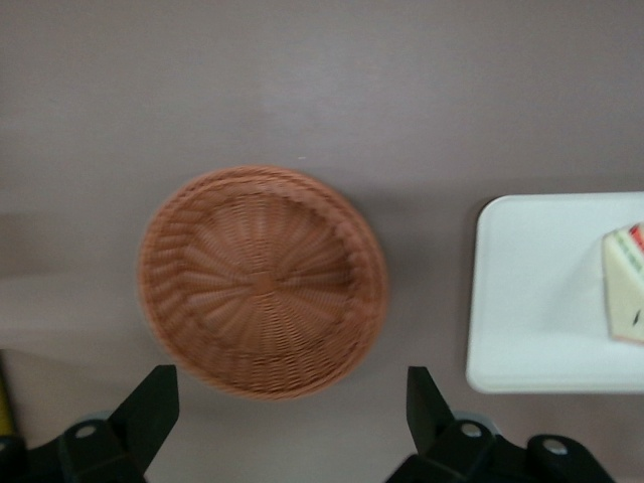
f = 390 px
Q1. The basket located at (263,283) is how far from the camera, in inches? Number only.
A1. 19.5

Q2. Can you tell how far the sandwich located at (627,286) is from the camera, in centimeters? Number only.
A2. 48.3

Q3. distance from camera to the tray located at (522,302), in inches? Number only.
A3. 19.6

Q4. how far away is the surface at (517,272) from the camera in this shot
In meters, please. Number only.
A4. 0.486

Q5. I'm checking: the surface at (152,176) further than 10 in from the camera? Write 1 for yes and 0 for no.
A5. 1

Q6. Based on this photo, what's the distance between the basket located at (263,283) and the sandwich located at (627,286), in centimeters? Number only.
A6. 45.6

